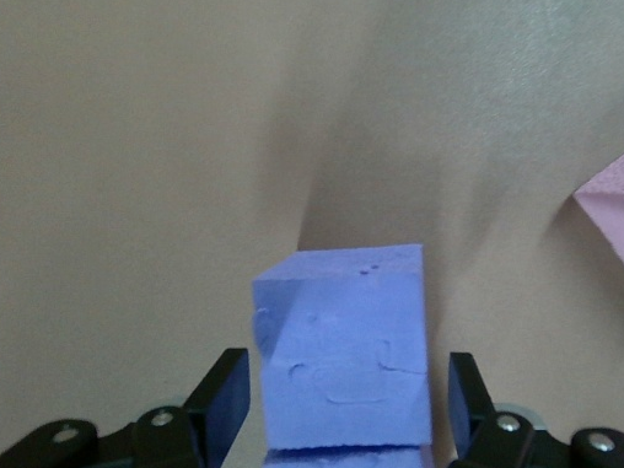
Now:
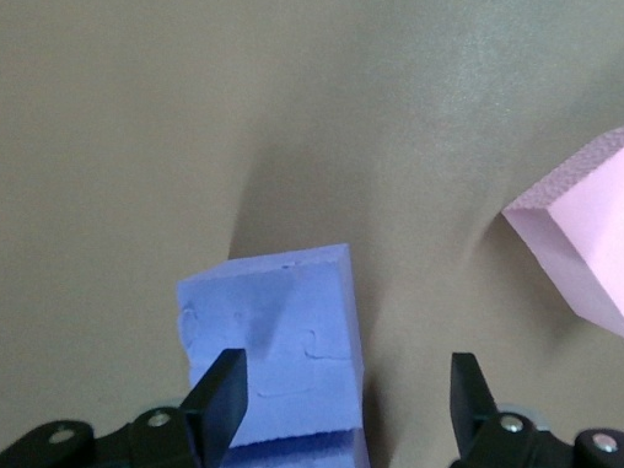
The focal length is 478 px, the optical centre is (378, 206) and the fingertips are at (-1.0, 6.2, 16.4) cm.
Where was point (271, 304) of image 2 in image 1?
[346, 310]
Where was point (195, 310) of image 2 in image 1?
[270, 309]
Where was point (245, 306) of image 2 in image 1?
[319, 310]
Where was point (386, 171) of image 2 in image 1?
[447, 152]
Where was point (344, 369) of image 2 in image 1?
[418, 383]
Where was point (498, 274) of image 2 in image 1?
[568, 261]
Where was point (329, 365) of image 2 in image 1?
[403, 378]
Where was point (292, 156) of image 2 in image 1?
[350, 139]
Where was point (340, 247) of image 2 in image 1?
[416, 249]
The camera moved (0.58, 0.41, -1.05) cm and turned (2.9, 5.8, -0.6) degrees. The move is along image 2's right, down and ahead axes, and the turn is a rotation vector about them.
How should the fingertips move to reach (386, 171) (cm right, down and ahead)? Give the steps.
Match in image 1: (447, 152)
Lens distortion: small, but the parallax is too slight for a reliable depth
Estimated depth ~ 22.9 cm
Right of the camera = (x - centre x) * depth / focal length = (386 - 378) * 22.9 / 478 = 0.4 cm
Down from the camera = (y - centre y) * depth / focal length = (171 - 206) * 22.9 / 478 = -1.7 cm
From the fingertips = (right, down, depth) - fingertips = (0.4, -1.7, 22.9) - (-1.0, 6.2, 16.4) = (1.4, -7.9, 6.5) cm
Between the fingers? no
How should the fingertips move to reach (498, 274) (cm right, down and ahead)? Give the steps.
Match in image 1: (568, 261)
Lens distortion: small, but the parallax is too slight for a reliable depth
Estimated depth ~ 23.0 cm
Right of the camera = (x - centre x) * depth / focal length = (498 - 378) * 23.0 / 478 = 5.8 cm
Down from the camera = (y - centre y) * depth / focal length = (274 - 206) * 23.0 / 478 = 3.3 cm
From the fingertips = (right, down, depth) - fingertips = (5.8, 3.3, 23.0) - (-1.0, 6.2, 16.4) = (6.8, -2.9, 6.6) cm
Between the fingers? no
